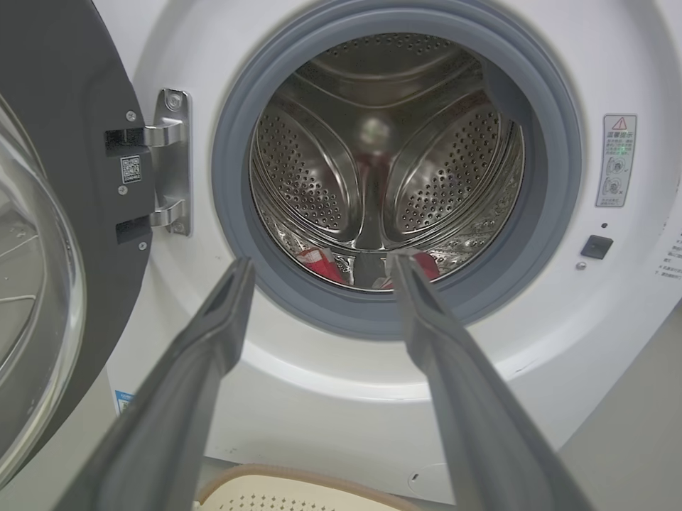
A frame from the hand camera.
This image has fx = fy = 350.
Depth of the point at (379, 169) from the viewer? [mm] Looks like 706 mm.
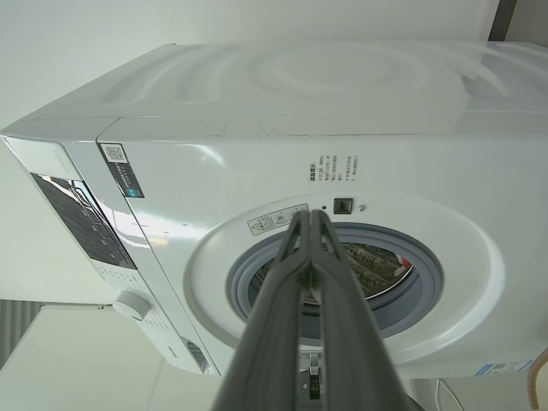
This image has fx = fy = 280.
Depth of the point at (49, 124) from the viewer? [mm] Looks like 315 mm.
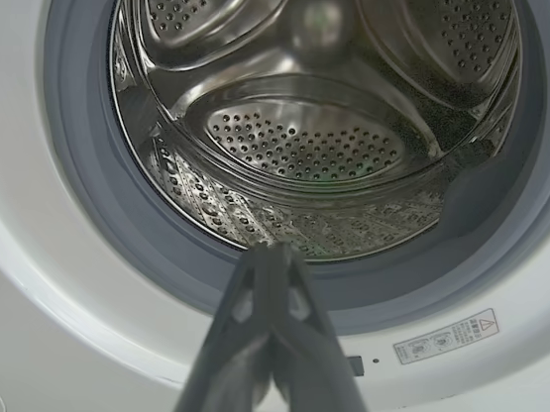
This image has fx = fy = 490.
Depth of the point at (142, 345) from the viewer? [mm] Looks like 423 mm.
